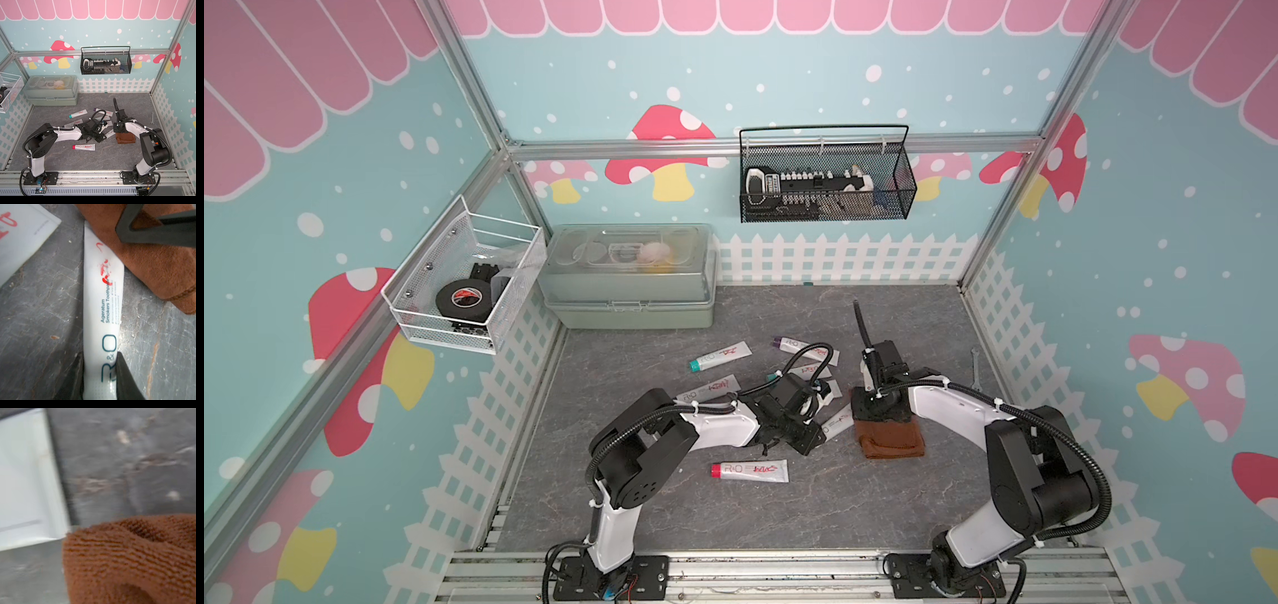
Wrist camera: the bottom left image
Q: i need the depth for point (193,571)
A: 7.6 cm.
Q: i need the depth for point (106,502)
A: 11.3 cm.
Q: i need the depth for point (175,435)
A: 10.4 cm.
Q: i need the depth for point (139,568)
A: 7.5 cm.
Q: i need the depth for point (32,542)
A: 11.6 cm.
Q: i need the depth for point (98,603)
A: 7.7 cm.
